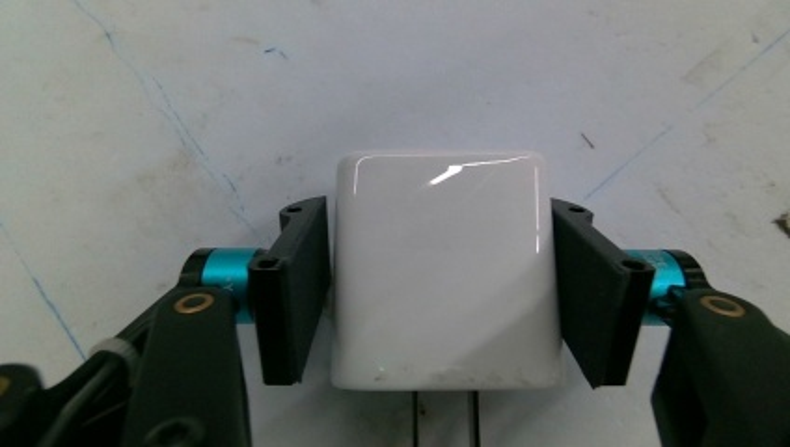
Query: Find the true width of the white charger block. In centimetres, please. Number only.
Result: 4.3
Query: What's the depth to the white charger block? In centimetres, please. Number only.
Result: 7.7
